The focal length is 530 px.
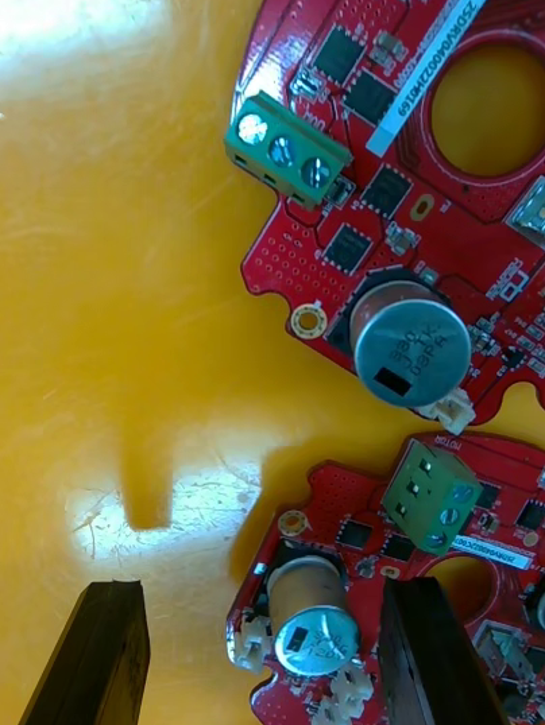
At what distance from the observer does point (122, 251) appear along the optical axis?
9.0 cm

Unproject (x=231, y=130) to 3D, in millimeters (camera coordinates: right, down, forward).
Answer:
(-5, -30, 67)

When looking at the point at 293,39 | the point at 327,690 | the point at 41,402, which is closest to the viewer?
the point at 293,39

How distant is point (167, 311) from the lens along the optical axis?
95 mm

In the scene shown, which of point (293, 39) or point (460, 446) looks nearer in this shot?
point (293, 39)

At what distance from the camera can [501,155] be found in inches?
3.28

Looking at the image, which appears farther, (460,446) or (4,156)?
(460,446)

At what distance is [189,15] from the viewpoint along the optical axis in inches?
2.99

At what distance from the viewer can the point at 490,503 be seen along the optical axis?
0.368 feet

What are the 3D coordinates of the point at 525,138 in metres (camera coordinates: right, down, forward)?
(0.040, -0.035, 0.082)

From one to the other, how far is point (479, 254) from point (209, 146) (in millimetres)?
46

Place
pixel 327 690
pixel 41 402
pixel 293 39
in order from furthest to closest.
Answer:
pixel 327 690, pixel 41 402, pixel 293 39

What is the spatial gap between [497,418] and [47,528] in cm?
9.7

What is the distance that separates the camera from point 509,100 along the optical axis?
0.261 feet

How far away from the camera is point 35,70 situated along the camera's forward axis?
0.255 feet

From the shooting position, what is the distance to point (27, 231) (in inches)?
3.44

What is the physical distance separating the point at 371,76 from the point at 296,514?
8.1 centimetres

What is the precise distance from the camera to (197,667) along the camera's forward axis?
0.136 metres

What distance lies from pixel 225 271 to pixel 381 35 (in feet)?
0.141

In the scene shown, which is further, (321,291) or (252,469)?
(252,469)

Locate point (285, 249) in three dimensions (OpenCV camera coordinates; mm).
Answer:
(2, -18, 86)

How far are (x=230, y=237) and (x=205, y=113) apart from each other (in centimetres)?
2.0

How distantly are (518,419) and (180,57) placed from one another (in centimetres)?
9.2
